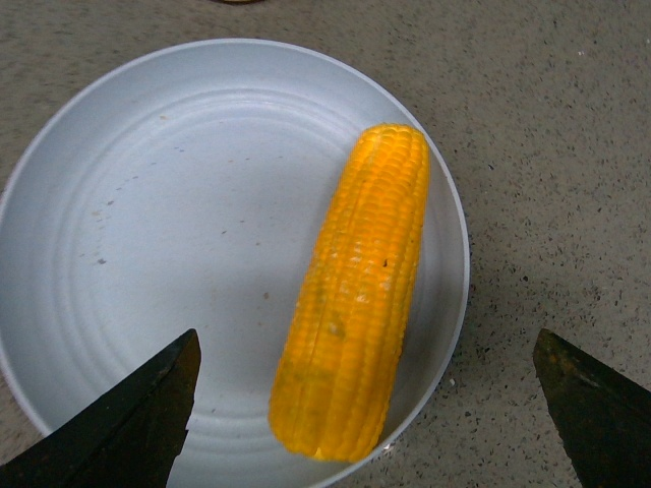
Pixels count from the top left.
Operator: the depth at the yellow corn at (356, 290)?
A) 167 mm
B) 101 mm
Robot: A) 167 mm
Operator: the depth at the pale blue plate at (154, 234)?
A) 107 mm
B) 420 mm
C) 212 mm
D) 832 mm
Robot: C) 212 mm
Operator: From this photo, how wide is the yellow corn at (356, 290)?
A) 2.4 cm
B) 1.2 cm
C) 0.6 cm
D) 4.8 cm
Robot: D) 4.8 cm
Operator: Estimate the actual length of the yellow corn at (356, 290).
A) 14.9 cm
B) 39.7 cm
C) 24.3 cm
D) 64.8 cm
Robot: A) 14.9 cm
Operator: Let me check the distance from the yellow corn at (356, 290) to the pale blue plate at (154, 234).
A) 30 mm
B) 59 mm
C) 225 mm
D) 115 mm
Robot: D) 115 mm
